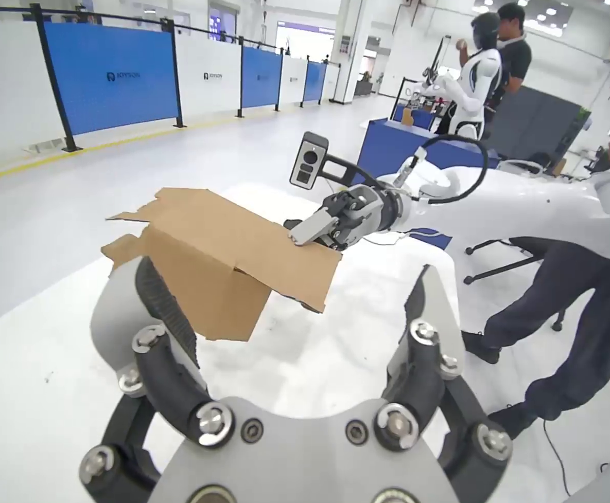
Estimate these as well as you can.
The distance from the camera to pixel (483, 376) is 1.085 m.
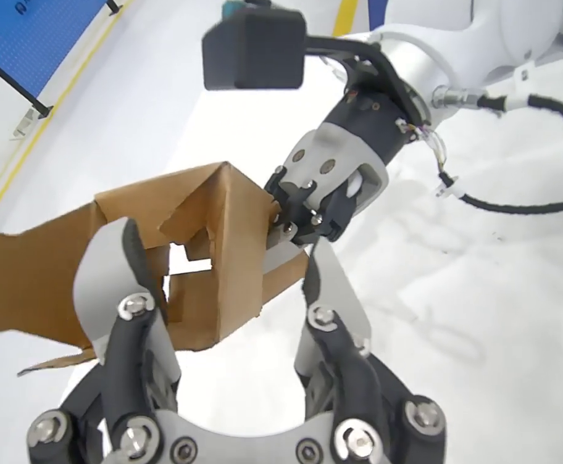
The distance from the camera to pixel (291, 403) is 0.310 m.
